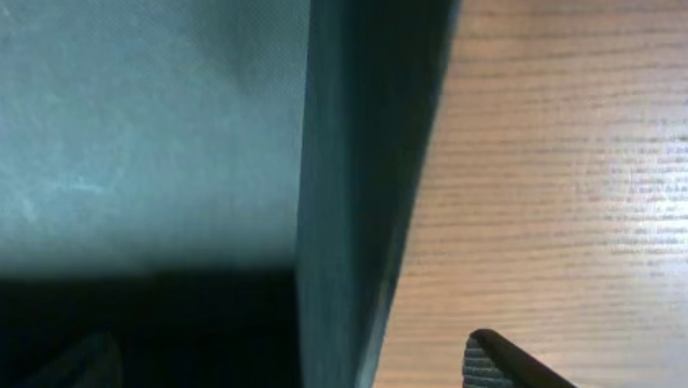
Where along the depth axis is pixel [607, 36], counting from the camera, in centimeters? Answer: I'd estimate 14.0 cm.
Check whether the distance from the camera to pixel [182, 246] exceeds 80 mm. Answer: yes
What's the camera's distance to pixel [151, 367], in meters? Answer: Estimated at 0.188 m.
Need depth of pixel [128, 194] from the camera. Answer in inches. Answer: The depth is 5.6 in.
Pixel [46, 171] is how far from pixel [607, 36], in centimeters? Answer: I'd say 14.9 cm.
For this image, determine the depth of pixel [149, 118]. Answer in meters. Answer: The depth is 0.130 m.
